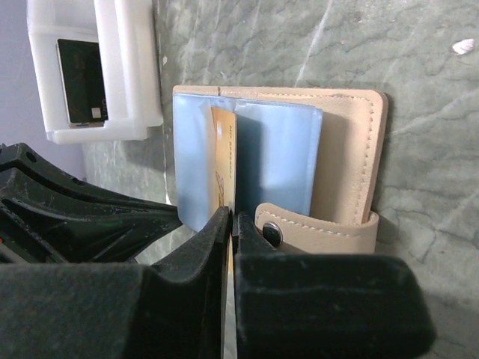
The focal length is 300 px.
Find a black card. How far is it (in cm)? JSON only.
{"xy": [84, 86], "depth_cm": 32.1}
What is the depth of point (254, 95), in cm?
14.0
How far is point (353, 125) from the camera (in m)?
0.099
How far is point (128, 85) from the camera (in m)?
0.205
